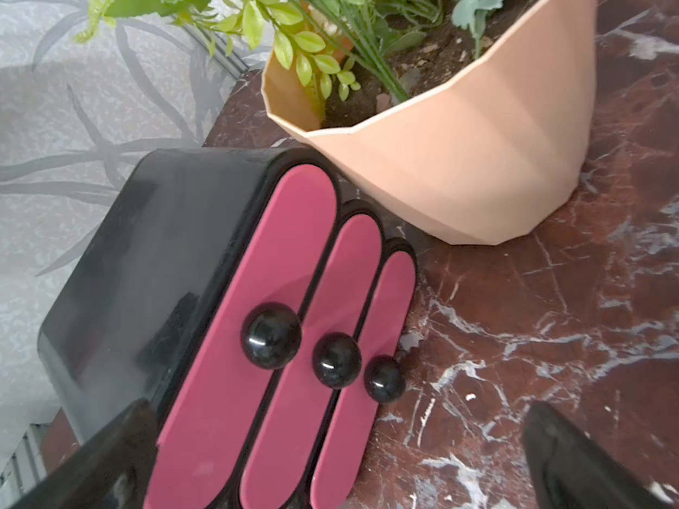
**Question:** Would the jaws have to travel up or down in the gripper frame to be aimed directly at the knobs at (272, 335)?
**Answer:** down

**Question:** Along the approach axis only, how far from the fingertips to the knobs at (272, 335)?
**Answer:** 0.071 m

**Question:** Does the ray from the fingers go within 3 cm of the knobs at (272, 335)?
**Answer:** no

